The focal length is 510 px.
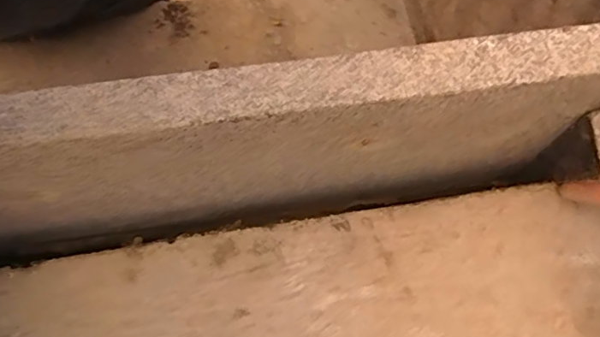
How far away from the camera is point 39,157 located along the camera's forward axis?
15.0 centimetres

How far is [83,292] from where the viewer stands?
0.667ft

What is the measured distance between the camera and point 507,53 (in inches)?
6.89

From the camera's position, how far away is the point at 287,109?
157 mm

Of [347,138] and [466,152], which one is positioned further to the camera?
[466,152]

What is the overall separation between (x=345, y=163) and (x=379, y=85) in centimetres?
5.3

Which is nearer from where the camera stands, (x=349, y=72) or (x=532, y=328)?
(x=349, y=72)

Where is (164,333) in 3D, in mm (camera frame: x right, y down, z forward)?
(-55, 67, 200)

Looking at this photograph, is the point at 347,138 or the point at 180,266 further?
the point at 180,266

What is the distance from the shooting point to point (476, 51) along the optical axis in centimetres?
17.4

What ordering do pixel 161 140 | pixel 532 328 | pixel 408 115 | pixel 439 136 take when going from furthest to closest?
pixel 532 328 > pixel 439 136 > pixel 408 115 > pixel 161 140

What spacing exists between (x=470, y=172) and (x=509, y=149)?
2.5 centimetres

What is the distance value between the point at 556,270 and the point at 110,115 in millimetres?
196

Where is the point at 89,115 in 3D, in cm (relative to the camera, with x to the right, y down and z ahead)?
(-6.3, -1.6, 14.6)

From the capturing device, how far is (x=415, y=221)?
9.14 inches

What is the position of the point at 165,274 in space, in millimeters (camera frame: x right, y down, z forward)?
(-57, 45, 209)

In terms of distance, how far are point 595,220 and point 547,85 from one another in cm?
9.8

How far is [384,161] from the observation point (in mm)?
220

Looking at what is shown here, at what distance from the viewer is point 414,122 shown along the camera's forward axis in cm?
18.5

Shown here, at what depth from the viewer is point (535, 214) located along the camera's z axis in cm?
24.1

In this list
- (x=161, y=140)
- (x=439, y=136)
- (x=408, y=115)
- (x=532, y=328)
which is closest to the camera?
(x=161, y=140)

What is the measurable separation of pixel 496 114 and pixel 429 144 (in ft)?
0.086

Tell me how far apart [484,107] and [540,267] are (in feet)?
0.293
